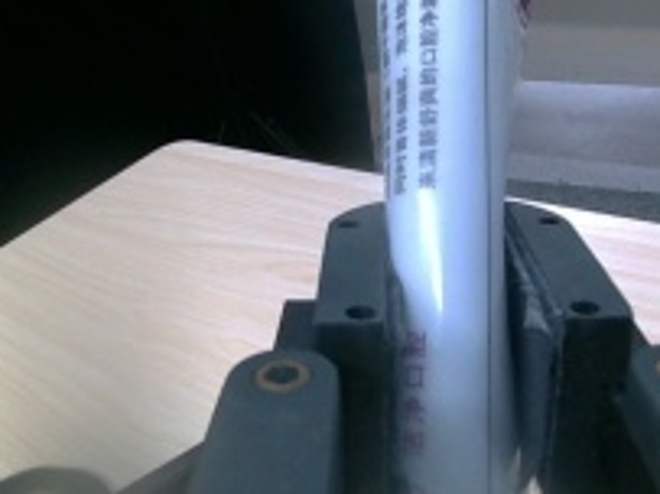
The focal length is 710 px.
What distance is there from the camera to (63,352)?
421mm

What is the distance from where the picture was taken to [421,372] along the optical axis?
0.278 ft

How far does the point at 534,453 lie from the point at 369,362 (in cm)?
2.3

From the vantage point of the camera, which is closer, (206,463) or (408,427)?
(206,463)

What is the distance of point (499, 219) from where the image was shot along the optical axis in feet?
0.281

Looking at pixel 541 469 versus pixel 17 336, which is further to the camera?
pixel 17 336

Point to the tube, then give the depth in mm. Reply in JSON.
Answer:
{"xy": [450, 125], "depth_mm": 83}

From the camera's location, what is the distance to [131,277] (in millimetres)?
468

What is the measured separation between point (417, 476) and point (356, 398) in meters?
0.015

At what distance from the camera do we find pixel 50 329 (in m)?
0.444

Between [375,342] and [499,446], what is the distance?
0.072 feet

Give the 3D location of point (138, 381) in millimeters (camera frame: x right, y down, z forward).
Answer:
(-100, 71, 382)

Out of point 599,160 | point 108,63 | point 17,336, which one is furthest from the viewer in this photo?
point 599,160

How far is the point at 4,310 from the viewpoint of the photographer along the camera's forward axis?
0.475 m

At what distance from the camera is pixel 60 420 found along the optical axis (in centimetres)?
37.3

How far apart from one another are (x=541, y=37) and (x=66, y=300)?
47.70 inches

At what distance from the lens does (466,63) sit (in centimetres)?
8.2

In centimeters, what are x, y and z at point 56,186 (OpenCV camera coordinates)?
(-43.7, -9.8, 116.7)
